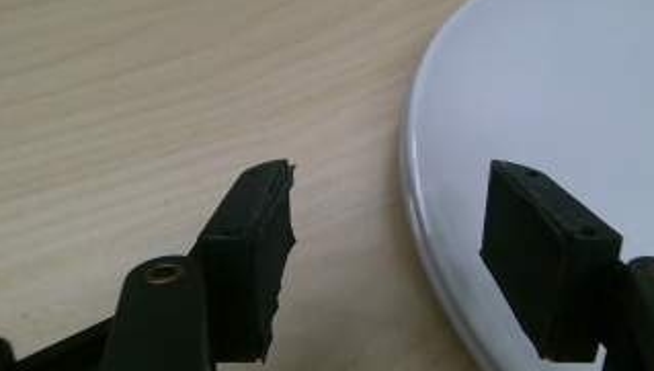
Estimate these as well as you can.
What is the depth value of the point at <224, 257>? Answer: 7.5cm
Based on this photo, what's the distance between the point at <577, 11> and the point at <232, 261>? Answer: 18.2cm
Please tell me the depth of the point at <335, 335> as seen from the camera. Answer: 12.8cm
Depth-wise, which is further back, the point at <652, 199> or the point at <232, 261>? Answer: the point at <652, 199>
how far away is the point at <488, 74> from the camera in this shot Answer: 16.1cm
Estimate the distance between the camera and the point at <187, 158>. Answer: 15.4cm
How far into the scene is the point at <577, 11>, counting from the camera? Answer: 18.0cm
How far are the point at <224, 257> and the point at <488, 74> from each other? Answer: 12.7cm
